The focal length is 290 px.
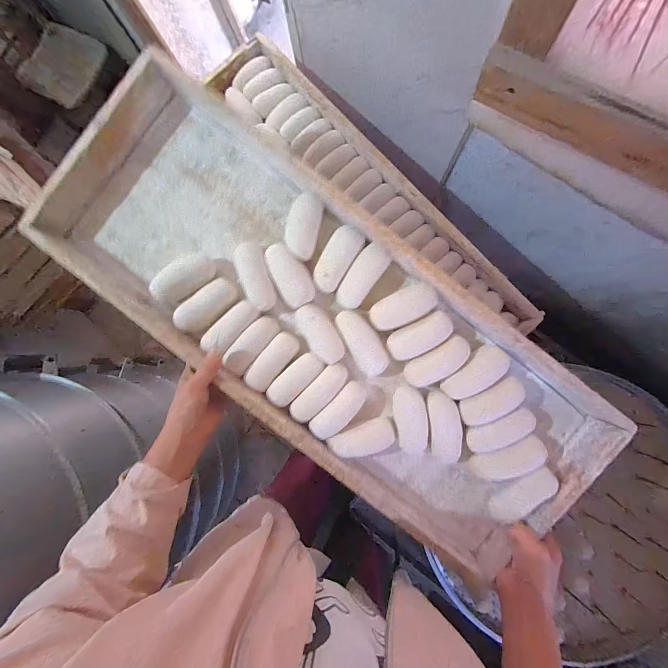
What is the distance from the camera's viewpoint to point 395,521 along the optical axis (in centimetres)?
38.5

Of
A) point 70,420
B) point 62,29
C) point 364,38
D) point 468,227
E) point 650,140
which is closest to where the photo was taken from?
point 650,140

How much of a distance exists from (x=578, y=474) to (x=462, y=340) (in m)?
0.23

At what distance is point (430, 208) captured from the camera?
0.54m

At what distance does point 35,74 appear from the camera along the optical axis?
118.1 cm

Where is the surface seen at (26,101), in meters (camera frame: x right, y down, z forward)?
(-1.273, -0.962, 1.209)

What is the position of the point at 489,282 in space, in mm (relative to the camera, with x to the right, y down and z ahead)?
(289, -96, 541)

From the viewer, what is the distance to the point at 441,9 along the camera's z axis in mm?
419

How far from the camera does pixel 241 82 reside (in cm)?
62.4

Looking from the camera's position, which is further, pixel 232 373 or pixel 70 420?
pixel 70 420

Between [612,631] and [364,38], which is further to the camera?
[612,631]

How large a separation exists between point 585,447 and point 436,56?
2.061ft

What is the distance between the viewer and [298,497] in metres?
0.74

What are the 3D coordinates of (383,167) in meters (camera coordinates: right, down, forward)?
(0.097, -0.323, 0.565)

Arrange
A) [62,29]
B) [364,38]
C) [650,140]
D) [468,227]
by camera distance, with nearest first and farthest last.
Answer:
1. [650,140]
2. [364,38]
3. [468,227]
4. [62,29]

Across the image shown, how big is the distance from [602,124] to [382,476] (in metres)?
0.52

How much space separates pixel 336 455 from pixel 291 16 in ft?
2.60

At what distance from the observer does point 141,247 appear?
16.73 inches

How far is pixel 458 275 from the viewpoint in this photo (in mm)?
568

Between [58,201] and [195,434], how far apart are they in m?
0.36

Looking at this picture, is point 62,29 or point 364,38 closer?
point 364,38

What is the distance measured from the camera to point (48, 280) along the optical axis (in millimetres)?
837

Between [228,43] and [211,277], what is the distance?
1278 millimetres
